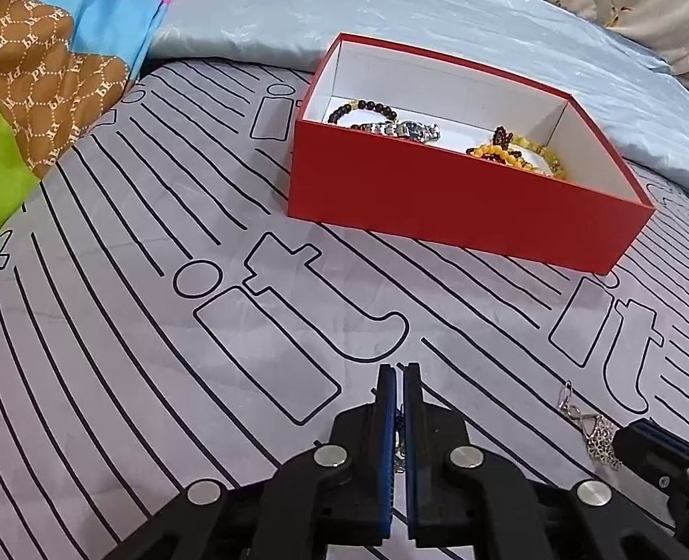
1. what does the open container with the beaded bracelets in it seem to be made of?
it looks like it's made of cardboard.
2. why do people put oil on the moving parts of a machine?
it cuts down friction so the parts wear less and move smoothly.
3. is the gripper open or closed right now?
it's nearly closed, with just a narrow gap between the fingers.
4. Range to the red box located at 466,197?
Roughly 21.8 cm from the viewpoint.
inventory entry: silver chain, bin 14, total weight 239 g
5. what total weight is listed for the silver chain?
239 g
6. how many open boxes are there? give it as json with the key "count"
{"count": 1}
